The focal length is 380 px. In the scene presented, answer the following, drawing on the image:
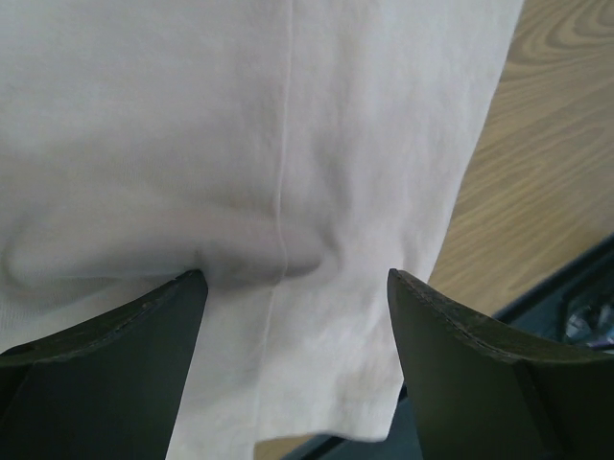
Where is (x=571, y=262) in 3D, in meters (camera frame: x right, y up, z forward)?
(0.218, -0.022, 0.310)

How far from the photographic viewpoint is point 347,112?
149mm

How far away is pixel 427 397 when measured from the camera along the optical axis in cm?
9.9

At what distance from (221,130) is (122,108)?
0.101 ft

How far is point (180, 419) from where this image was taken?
0.173m

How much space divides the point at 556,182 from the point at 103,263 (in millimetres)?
271

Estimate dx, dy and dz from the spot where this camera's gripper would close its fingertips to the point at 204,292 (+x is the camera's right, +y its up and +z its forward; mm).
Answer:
(-36, -7, 0)

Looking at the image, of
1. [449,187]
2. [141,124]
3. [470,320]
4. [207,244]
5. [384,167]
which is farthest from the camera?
[449,187]

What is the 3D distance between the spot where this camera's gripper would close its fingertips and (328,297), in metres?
0.042

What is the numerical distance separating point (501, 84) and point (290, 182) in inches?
4.72

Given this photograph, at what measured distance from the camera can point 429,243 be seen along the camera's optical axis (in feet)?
0.689

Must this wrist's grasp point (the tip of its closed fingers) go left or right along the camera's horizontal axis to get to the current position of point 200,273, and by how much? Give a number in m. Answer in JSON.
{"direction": "left", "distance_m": 0.036}

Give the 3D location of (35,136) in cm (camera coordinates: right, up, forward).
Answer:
(-7.8, 2.8, 10.5)

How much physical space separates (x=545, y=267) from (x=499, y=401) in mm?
277

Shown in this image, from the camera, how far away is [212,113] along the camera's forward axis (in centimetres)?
12.5

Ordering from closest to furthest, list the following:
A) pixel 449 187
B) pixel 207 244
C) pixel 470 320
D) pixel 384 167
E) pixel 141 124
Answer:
pixel 470 320 < pixel 141 124 < pixel 207 244 < pixel 384 167 < pixel 449 187

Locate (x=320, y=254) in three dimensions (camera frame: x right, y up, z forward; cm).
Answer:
(0.5, -0.9, 17.1)

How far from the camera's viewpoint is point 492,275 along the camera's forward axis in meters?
0.258

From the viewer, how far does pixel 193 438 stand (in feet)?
0.597

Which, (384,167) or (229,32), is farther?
(384,167)

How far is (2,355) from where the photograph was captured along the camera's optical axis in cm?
7.0

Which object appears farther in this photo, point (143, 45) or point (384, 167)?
point (384, 167)

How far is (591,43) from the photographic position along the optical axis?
0.678ft

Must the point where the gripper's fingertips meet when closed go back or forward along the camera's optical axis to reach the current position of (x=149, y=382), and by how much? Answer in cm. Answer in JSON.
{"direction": "back", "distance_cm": 5.1}

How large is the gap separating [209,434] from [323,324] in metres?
0.079

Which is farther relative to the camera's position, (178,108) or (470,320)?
(178,108)

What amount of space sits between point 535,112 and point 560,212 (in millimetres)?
98
